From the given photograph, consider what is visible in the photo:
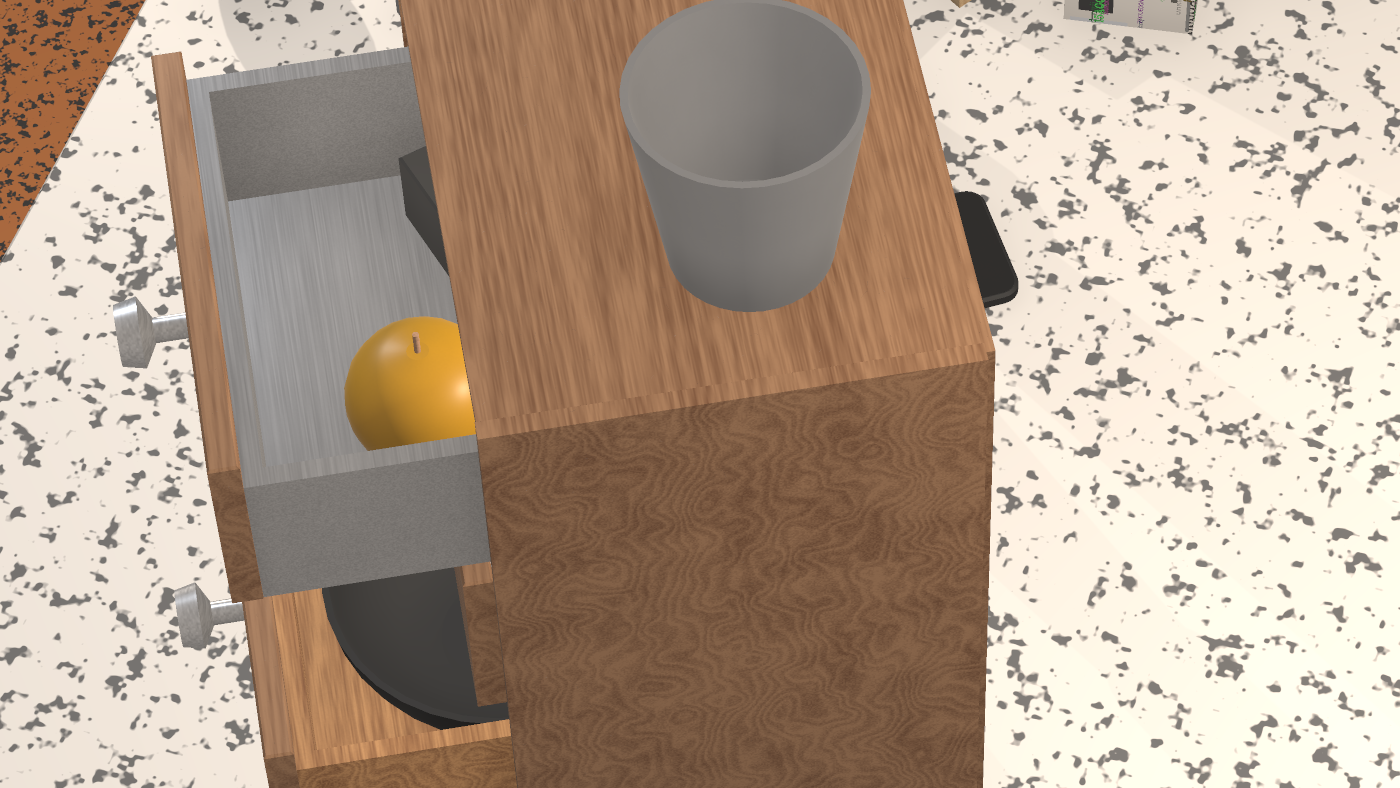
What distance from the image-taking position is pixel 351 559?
179.9cm

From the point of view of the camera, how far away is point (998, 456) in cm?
232.3

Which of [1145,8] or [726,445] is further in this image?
[1145,8]

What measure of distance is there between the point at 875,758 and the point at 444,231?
1.017ft

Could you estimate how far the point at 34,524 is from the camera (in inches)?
91.21

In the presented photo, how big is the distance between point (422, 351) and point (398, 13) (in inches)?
28.68

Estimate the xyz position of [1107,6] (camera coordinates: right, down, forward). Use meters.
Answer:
(0.211, -0.200, 2.475)

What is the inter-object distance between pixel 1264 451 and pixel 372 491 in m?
0.678

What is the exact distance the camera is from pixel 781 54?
1.749 meters

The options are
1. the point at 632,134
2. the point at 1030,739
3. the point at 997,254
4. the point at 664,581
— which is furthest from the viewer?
the point at 997,254

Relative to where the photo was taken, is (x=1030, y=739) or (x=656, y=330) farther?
(x=1030, y=739)

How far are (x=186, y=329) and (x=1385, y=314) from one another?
760mm

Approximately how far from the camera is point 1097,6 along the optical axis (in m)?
2.477

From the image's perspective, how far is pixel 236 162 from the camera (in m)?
1.904

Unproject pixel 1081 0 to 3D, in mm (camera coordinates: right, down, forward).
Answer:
(197, -203, 2475)

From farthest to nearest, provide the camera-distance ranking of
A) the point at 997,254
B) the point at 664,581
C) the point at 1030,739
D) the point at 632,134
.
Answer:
the point at 997,254
the point at 1030,739
the point at 664,581
the point at 632,134

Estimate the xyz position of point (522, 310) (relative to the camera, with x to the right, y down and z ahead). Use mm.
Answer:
(-65, -31, 1766)

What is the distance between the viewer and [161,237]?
2.422m

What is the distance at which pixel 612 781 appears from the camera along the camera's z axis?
1926mm

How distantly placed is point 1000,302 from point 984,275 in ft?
0.053

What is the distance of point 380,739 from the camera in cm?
199.4

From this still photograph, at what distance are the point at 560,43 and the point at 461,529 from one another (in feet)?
0.640

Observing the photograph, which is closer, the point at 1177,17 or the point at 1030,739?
the point at 1030,739
